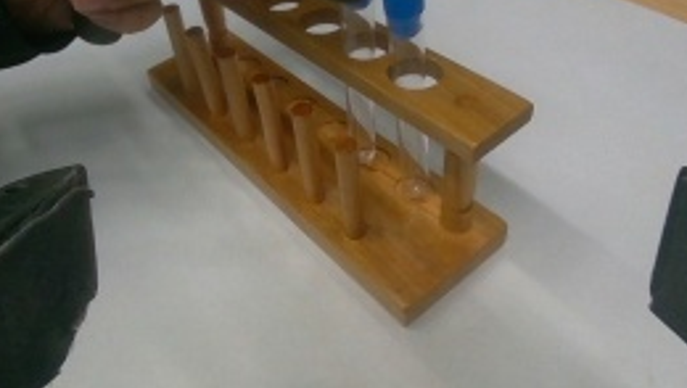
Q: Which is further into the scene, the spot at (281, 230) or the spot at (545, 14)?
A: spot at (545, 14)
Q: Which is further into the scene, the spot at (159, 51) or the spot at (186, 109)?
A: spot at (159, 51)
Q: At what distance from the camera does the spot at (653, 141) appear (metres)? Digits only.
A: 0.322
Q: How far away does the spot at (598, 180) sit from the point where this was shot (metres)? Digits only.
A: 0.305
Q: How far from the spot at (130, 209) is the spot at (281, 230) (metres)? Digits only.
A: 0.086
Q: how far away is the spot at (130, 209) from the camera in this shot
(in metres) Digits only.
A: 0.309
